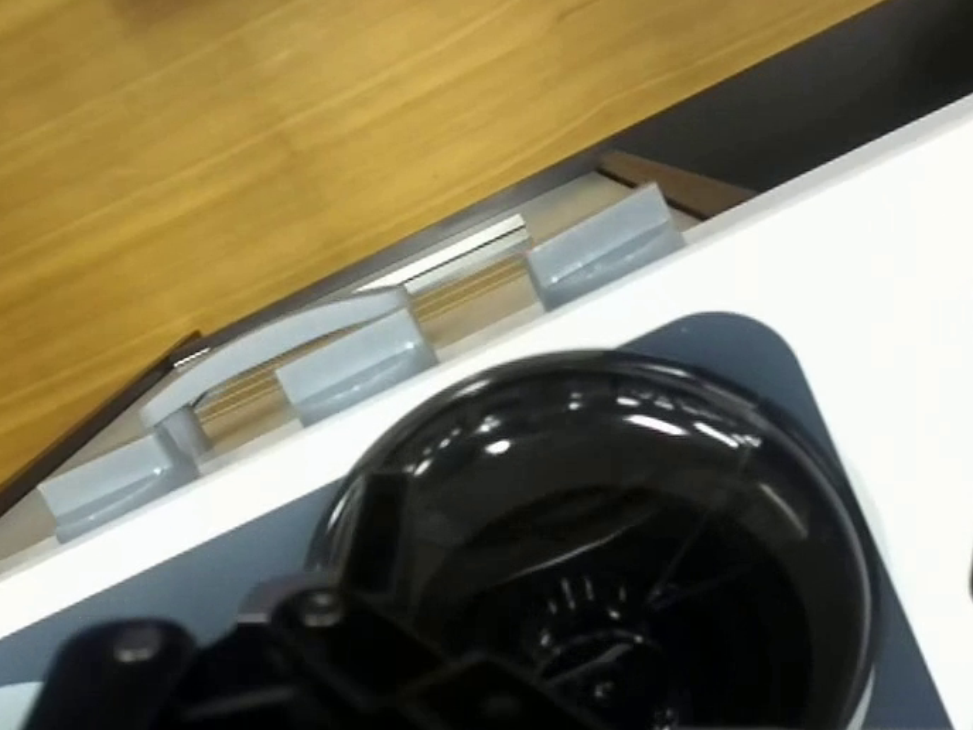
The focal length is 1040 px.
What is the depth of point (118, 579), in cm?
21.0
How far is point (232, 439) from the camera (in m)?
0.28
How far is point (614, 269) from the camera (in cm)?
22.3
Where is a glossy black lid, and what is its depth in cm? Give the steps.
Pixel: (594, 518)
Endpoints: (395, 426), (869, 647)
Span in pixels = √((869 − 395)² + (647 − 426)²) = 523 px
True span ≈ 11.0 cm
Depth = focal length × true span / span in pixels = 1040 × 11.0 / 523 = 21.9 cm
